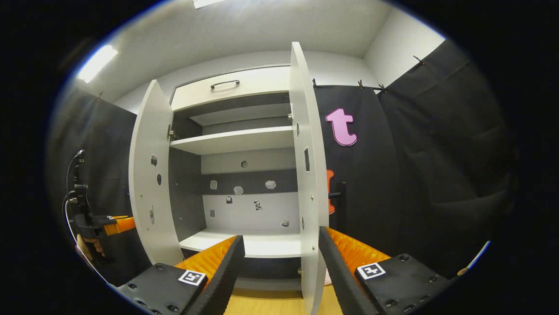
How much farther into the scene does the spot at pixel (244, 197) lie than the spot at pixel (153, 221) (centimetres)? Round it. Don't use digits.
Seventeen centimetres.

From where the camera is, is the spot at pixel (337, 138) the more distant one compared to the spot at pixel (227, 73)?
Yep.

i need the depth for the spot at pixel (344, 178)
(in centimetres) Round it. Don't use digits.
Thirty-eight centimetres.

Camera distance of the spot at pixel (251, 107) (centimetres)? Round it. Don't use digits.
Twenty-seven centimetres.

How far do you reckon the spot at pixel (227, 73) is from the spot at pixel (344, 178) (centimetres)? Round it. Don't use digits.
Thirty-eight centimetres.

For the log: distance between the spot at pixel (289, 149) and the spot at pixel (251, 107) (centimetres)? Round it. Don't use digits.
Thirteen centimetres.

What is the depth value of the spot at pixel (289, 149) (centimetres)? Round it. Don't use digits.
Thirty-four centimetres.

